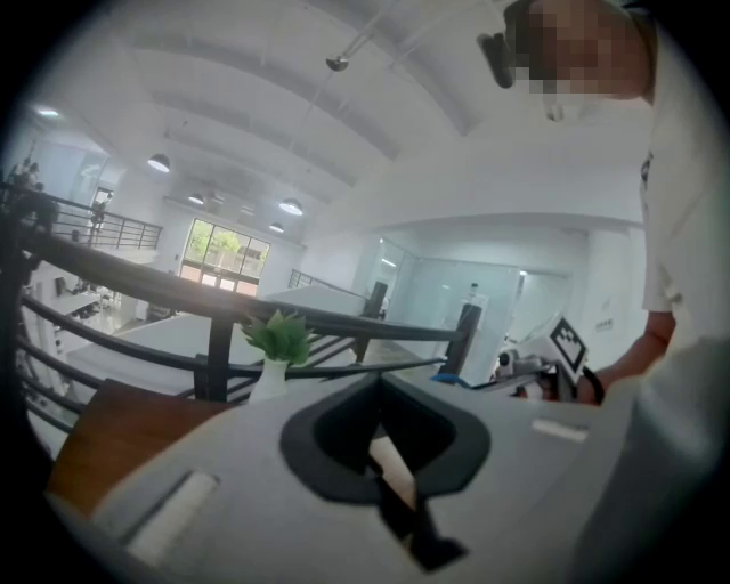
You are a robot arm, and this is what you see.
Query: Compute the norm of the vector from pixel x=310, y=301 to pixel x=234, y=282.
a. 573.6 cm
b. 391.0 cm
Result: a
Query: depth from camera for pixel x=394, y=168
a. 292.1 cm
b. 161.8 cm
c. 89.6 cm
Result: a
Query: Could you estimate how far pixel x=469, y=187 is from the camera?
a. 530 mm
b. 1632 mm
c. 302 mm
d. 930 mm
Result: b
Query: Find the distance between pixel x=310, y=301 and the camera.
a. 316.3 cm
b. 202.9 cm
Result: b
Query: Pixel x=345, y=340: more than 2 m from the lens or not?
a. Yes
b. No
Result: a
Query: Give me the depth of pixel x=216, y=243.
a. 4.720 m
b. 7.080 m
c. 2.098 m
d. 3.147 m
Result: a
